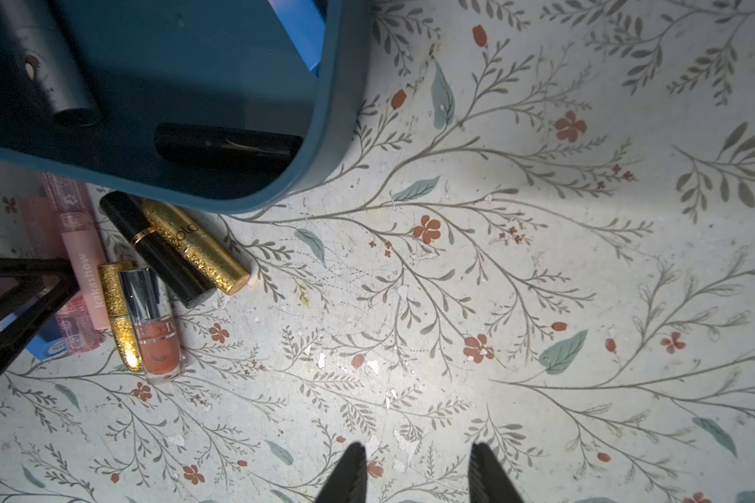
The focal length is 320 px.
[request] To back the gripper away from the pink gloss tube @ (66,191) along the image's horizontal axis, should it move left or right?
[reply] Right
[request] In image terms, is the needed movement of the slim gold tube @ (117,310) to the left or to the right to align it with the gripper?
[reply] Right
